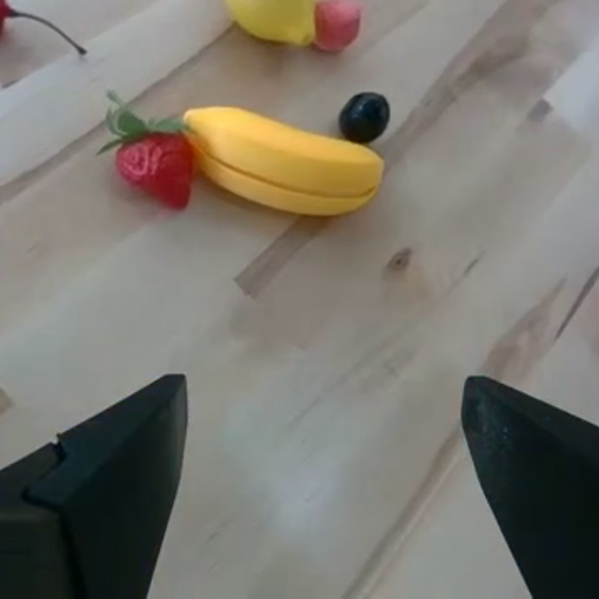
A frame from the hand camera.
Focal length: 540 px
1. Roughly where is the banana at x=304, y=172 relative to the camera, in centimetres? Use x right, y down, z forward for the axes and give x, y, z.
(1.1, -5.5, 22.8)
